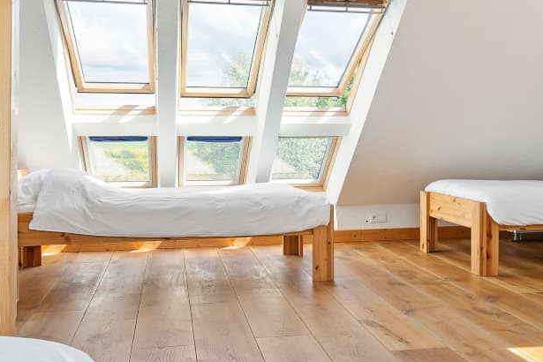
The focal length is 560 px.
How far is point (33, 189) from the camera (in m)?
3.432
